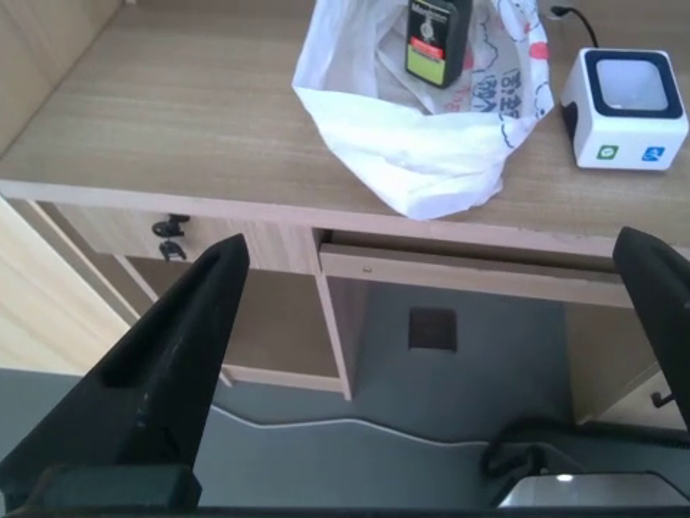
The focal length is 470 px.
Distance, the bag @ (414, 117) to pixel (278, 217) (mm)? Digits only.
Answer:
161
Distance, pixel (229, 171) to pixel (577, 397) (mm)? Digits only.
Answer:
878
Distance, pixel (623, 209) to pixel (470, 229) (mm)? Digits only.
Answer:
150
